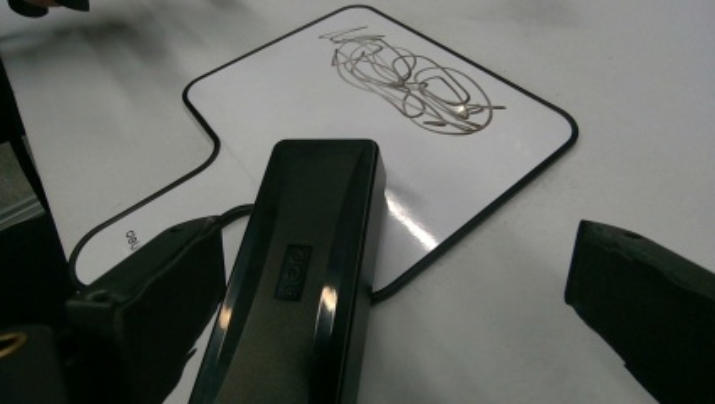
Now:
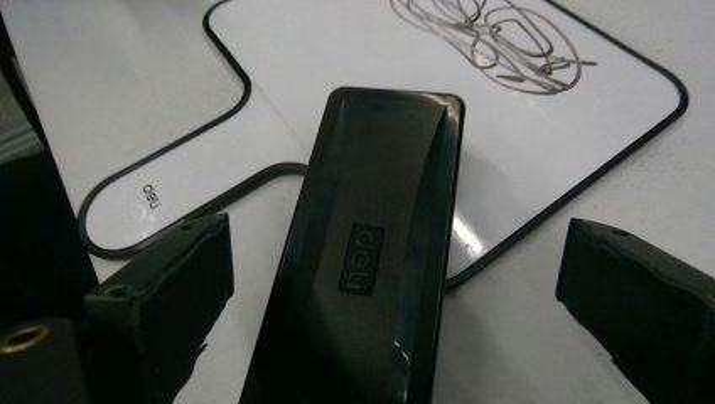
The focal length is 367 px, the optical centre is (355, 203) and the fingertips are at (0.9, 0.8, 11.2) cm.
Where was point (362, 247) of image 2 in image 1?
[294, 263]
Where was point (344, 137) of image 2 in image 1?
[283, 178]
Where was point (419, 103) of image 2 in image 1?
[341, 148]
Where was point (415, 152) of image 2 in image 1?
[338, 185]
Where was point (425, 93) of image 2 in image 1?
[347, 140]
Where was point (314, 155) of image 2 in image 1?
[260, 194]
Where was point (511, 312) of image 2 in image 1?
[434, 316]
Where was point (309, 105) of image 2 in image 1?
[264, 156]
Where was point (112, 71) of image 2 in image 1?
[105, 140]
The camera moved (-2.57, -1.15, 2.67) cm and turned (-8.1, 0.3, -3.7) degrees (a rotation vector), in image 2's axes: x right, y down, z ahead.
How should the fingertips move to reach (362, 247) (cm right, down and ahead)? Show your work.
In image 1: (294, 263)
Lens distortion: small
Without the rotation = (294, 263) rotated by (8.1, -0.3, 3.7) degrees = (291, 207)
Disparity in x = 291 - 362 = -71 px
Pixels from centre = 291 - 355 = -64 px
Depth = (focal length * move right - pixels from centre * move ahead) / disparity = (367 * (-2.57) - (-64) * 2.67) / (-71) = (-943.19 - (-170.88)) / (-71) = -772.31 / (-71) = 10.9 cm
Right of the camera = (x - centre x) * depth / focal length = (362 - 355) * 10.9 / 367 = 0.2 cm
Down from the camera = (y - centre y) * depth / focal length = (247 - 203) * 10.9 / 367 = 1.3 cm
From the fingertips = (right, down, depth) - fingertips = (0.2, 1.3, 10.9) - (0.9, 0.8, 11.2) = (-0.7, 0.5, -0.3) cm
If I closed now, would that point be between the fingertips? yes
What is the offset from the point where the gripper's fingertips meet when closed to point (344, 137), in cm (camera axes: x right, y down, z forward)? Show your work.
In image 1: (283, 178)
Lens distortion: small
Without the rotation = (283, 178) rotated by (8.1, -0.3, 3.7) degrees = (283, 120)
Disparity in x = 283 - 344 = -61 px
Pixels from centre = 283 - 355 = -72 px
Depth = (focal length * move right - pixels from centre * move ahead) / disparity = (367 * (-2.57) - (-72) * 2.67) / (-61) = (-943.19 - (-192.24)) / (-61) = -750.95 / (-61) = 12.3 cm
Right of the camera = (x - centre x) * depth / focal length = (344 - 355) * 12.3 / 367 = -0.4 cm
Down from the camera = (y - centre y) * depth / focal length = (137 - 203) * 12.3 / 367 = -2.2 cm
From the fingertips = (right, down, depth) - fingertips = (-0.4, -2.2, 12.3) - (0.9, 0.8, 11.2) = (-1.3, -3.0, 1.1) cm
If I closed now, would that point be between the fingertips? no
